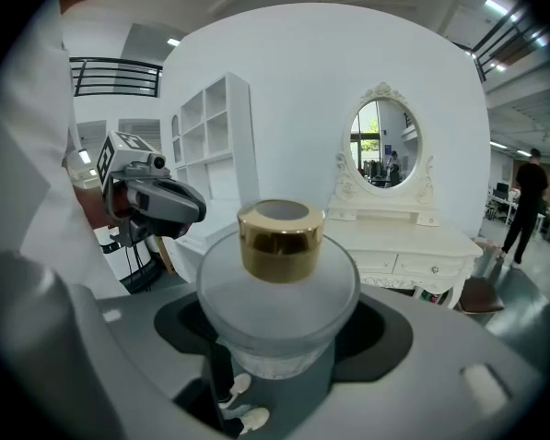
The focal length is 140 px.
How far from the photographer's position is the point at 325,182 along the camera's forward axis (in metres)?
0.963

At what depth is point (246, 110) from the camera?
38.55 inches

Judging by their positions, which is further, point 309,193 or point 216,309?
point 309,193

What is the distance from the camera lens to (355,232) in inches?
26.70

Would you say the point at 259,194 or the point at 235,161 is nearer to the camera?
the point at 235,161

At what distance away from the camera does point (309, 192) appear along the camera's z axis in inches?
41.53

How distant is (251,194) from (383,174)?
101.8cm

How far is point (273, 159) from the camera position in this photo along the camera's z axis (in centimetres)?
109.9

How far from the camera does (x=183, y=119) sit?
1122 mm

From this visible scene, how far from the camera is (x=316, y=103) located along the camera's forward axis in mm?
782

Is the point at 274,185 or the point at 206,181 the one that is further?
the point at 206,181

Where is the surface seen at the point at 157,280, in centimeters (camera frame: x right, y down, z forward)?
(-155.1, 80.5, 145.4)

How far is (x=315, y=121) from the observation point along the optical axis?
0.836m

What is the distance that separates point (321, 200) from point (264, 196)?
50.6 centimetres

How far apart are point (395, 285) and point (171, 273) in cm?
225.4

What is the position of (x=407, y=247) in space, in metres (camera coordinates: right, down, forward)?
(0.590, 0.129, 0.471)

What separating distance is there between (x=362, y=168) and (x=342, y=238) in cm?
53.1
